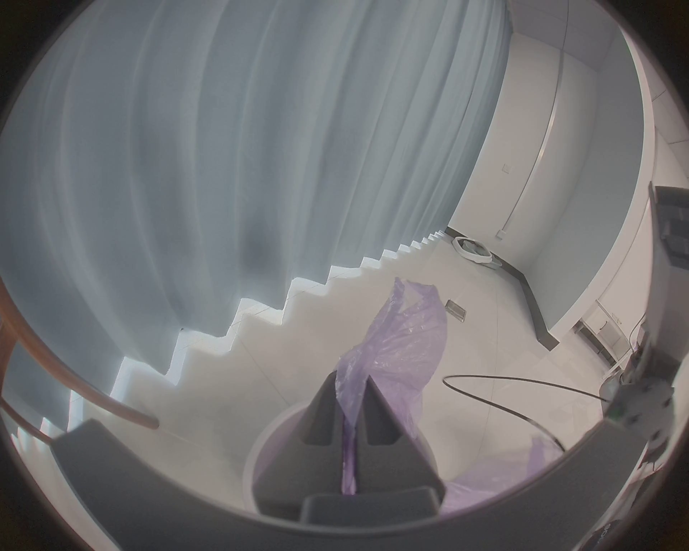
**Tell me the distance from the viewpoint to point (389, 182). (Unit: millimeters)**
Approx. 675 mm.

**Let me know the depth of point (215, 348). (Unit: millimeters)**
Approx. 434 mm.

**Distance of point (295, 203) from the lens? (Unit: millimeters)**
Approx. 390 mm.

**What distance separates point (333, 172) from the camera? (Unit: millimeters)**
Approx. 480 mm.

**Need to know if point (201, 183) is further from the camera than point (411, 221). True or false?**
False.

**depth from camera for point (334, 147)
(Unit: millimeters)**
Approx. 440 mm.

